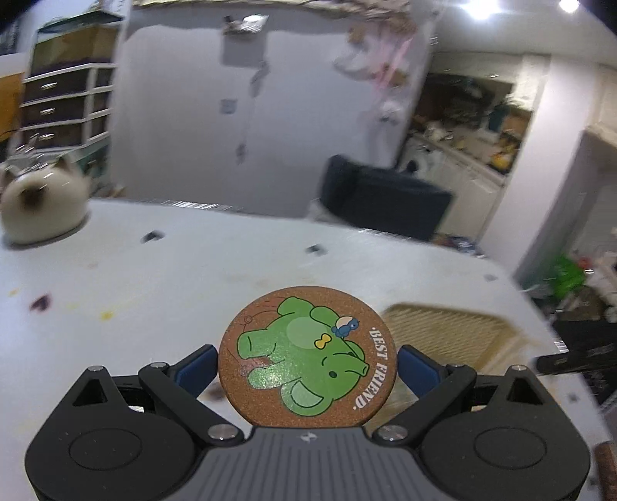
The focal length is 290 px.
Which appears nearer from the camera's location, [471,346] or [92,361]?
[92,361]

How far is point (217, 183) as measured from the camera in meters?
1.043

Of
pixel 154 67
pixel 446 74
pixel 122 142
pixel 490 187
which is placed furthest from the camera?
pixel 446 74

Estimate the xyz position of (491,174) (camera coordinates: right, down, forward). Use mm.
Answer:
(1339, -783, 1685)

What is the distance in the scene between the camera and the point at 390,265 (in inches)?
19.18

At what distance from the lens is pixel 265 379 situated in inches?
4.94

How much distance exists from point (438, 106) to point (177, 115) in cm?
304.3

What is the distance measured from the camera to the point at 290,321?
14.5 cm

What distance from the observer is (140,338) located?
0.833ft

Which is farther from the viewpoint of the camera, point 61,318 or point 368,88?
point 368,88

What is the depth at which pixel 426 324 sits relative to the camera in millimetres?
260

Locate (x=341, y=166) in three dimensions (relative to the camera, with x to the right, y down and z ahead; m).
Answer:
(0.080, -0.269, 0.633)

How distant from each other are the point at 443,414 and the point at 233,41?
1.109 metres

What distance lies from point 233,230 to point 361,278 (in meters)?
0.218

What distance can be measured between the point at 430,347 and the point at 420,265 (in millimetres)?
276

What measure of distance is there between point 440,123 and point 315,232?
328.1 centimetres

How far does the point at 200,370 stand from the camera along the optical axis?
0.385 feet

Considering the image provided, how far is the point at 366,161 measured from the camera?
1066 mm

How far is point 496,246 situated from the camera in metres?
1.642

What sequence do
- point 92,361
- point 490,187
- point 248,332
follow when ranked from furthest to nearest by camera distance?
point 490,187
point 92,361
point 248,332

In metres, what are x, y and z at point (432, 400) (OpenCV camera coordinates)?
(0.036, 0.034, 0.071)

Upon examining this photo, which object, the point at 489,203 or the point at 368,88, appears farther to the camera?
the point at 489,203

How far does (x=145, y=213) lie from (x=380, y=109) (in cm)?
89.1
